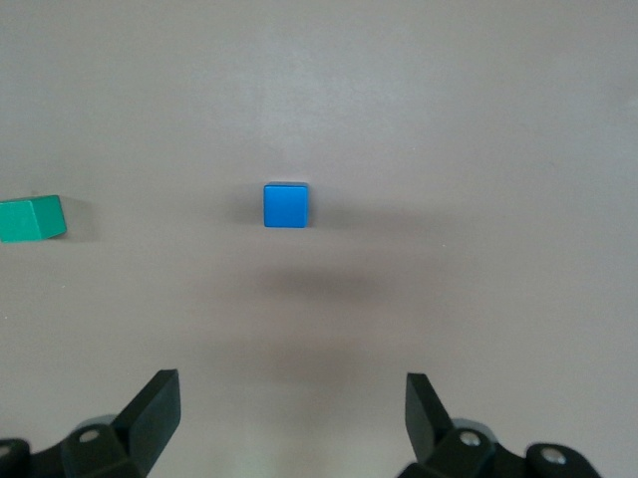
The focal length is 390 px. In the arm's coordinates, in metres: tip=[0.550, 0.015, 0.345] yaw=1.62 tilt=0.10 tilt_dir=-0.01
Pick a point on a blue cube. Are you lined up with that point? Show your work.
Blue cube: at (287, 206)
Where the gripper would land: (312, 229)
Error right in the image ≈ -0.027 m
Error up in the image ≈ 0.037 m
Image right, in the arm's axes = (cos(yaw), sin(yaw)) = (cos(1.62), sin(1.62)) = (-0.049, 0.999)
Image up, in the arm's axes = (-sin(yaw), cos(yaw)) = (-0.999, -0.049)
Move = error right * image right + error up * image up = -0.027 * (-0.049, 0.999) + 0.037 * (-0.999, -0.049) = (-0.036, -0.029) m
Target = tip + move = (0.550, 0.015) + (-0.036, -0.029) = (0.514, -0.014) m
Distance to move = sqrt((-0.036)^2 + (-0.029)^2) = 0.046 m
Lined up (within 0.02 m)? 0.046 >= 0.02, so no
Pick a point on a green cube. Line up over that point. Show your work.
Green cube: at (30, 218)
Where the gripper would land: (312, 229)
Error right in the image ≈ -0.332 m
Error up in the image ≈ 0.026 m
Image right, in the arm's axes = (cos(yaw), sin(yaw)) = (cos(1.62), sin(1.62)) = (-0.049, 0.999)
Image up, in the arm's axes = (-sin(yaw), cos(yaw)) = (-0.999, -0.049)
Move = error right * image right + error up * image up = -0.332 * (-0.049, 0.999) + 0.026 * (-0.999, -0.049) = (-0.010, -0.333) m
Target = tip + move = (0.550, 0.015) + (-0.010, -0.333) = (0.540, -0.318) m
Distance to move = sqrt((-0.010)^2 + (-0.333)^2) = 0.333 m
Lined up before moving (within 0.02 m)? 0.333 >= 0.02, so no
